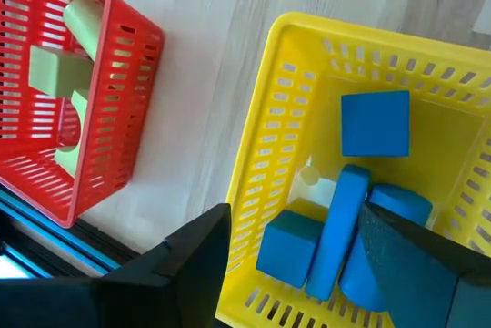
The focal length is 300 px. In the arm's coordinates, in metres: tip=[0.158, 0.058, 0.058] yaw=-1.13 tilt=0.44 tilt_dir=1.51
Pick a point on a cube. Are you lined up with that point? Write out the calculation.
Cube: at (375, 125)
Spot straight below the gripper: (336, 181)
Error right in the picture ≈ 0.023 m
Error up in the picture ≈ 0.035 m
Picture right, in the arm's axes = (cos(yaw), sin(yaw)) = (cos(-1.13), sin(-1.13)) = (0.427, -0.904)
Picture up, in the arm's axes = (-sin(yaw), cos(yaw)) = (0.904, 0.427)
Move = error right × picture right + error up × picture up = 0.023 × (0.427, -0.904) + 0.035 × (0.904, 0.427) = (0.041, -0.006) m
Goal = tip + move = (0.158, 0.058) + (0.041, -0.006) = (0.199, 0.052) m
Length of the move = √(0.041² + (-0.006)²) = 0.041 m
Lined up (within 0.02 m)? 0.041 ≥ 0.02, so no
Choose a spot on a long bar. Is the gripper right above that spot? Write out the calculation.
Long bar: at (336, 230)
Spot straight below the gripper: (336, 181)
Error right in the picture ≈ 0.005 m
Error up in the picture ≈ -0.021 m
Picture right, in the arm's axes = (cos(yaw), sin(yaw)) = (cos(-1.13), sin(-1.13)) = (0.427, -0.904)
Picture up, in the arm's axes = (-sin(yaw), cos(yaw)) = (0.904, 0.427)
Move = error right × picture right + error up × picture up = 0.005 × (0.427, -0.904) + (-0.021) × (0.904, 0.427) = (-0.017, -0.013) m
Goal = tip + move = (0.158, 0.058) + (-0.017, -0.013) = (0.141, 0.045) m
Length of the move = √((-0.017)² + (-0.013)²) = 0.021 m
Lined up (within 0.02 m)? 0.021 ≥ 0.02, so no
